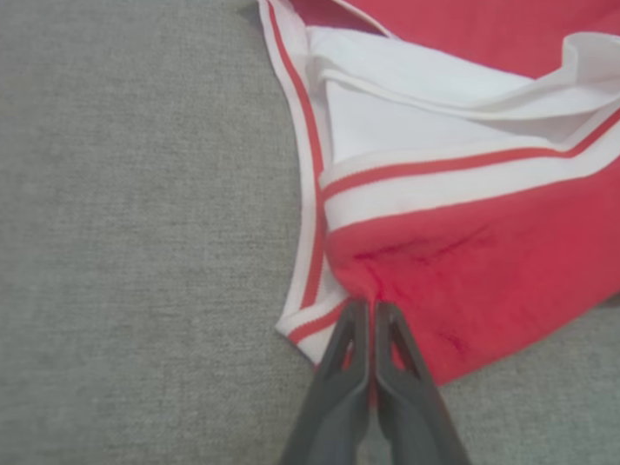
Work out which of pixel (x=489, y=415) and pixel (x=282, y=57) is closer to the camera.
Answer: Pixel (x=489, y=415)
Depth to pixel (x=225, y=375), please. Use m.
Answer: 0.105 m
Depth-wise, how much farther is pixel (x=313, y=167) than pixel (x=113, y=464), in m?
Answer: 0.048 m
